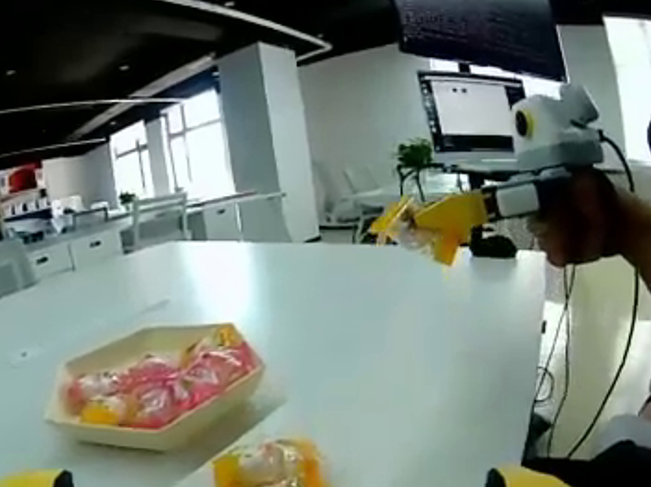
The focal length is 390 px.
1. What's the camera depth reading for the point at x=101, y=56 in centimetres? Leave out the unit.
346
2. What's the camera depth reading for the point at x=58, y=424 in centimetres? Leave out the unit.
23
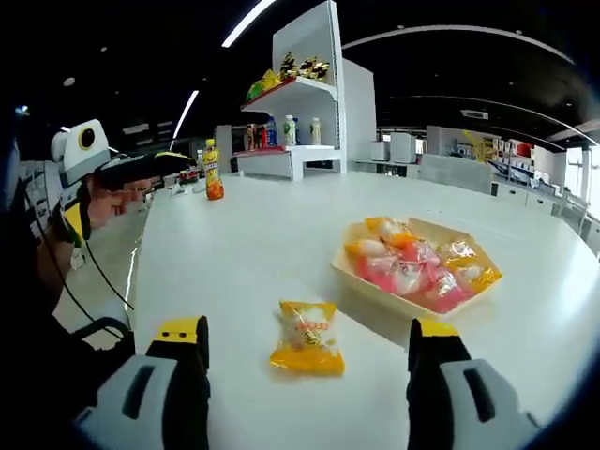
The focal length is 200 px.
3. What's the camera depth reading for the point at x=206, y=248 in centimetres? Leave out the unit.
30
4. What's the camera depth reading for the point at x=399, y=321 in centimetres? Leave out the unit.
15
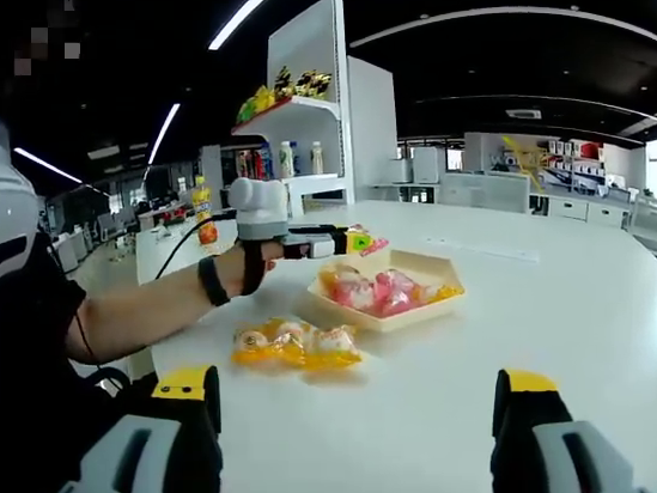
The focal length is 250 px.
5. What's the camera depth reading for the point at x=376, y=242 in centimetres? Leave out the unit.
36
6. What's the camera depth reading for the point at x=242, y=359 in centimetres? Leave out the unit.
22
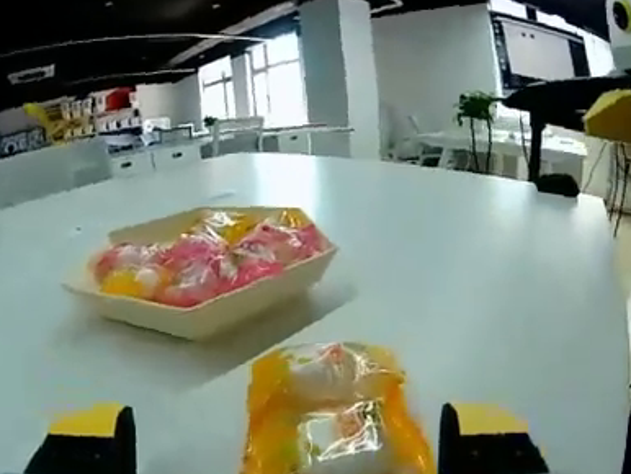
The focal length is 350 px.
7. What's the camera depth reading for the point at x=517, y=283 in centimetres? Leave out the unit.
24
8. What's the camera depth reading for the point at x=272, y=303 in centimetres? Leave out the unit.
22
